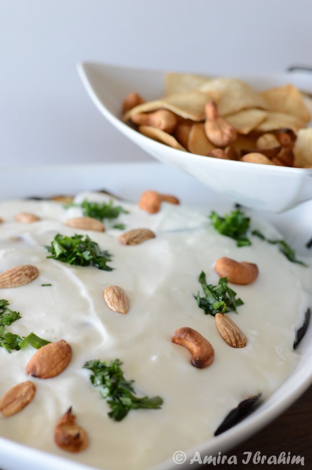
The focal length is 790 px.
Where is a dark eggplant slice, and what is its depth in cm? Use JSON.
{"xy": [237, 414], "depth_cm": 33.5}
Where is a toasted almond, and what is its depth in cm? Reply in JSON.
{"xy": [50, 360], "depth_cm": 33.3}
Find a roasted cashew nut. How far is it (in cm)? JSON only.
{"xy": [157, 120], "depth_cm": 45.4}
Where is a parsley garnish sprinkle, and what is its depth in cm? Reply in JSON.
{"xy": [118, 389], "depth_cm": 32.7}
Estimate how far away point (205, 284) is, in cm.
39.9
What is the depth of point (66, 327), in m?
0.354
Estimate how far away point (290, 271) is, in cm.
43.8
